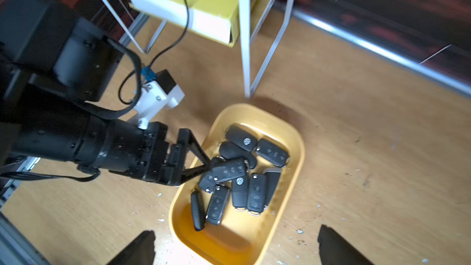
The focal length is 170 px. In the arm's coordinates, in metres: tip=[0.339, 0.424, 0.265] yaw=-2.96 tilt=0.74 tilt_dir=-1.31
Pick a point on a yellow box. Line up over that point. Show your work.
Yellow box: pixel (217, 243)
Going straight down, the gripper lands at: (242, 205)
Error right in the picture ~ -0.046 m
Error up in the picture ~ -0.064 m
Picture right, in the arm's axes = (cos(yaw), sin(yaw)) = (cos(-2.96), sin(-2.96)) = (-0.984, -0.181)
Picture up, in the arm's axes = (-sin(yaw), cos(yaw)) = (0.181, -0.984)
Move = error right * picture right + error up * picture up = -0.046 * (-0.984, -0.181) + (-0.064) * (0.181, -0.984) = (0.034, 0.071) m
New position = tip + move = (0.339, 0.424) + (0.034, 0.071) = (0.373, 0.495) m
Distance to move = sqrt(0.034**2 + 0.071**2) = 0.079 m
Lined up to begin with (within 0.02 m)? 0.079 >= 0.02, so no
